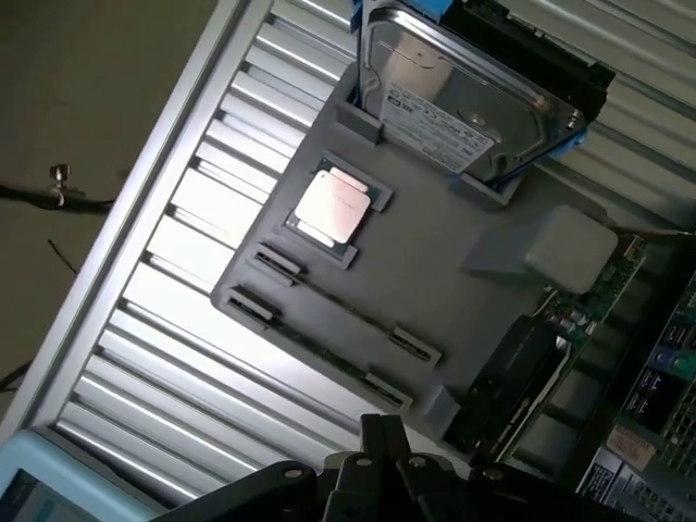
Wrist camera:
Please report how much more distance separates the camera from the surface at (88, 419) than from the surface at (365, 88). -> 81 millimeters
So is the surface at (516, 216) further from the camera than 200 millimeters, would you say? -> yes
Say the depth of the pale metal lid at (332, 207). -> 294 millimeters
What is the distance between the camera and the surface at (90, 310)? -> 328 millimeters
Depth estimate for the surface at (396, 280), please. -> 308 millimeters
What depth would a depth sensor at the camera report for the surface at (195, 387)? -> 320 millimeters
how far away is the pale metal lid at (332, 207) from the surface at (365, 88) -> 83 millimeters
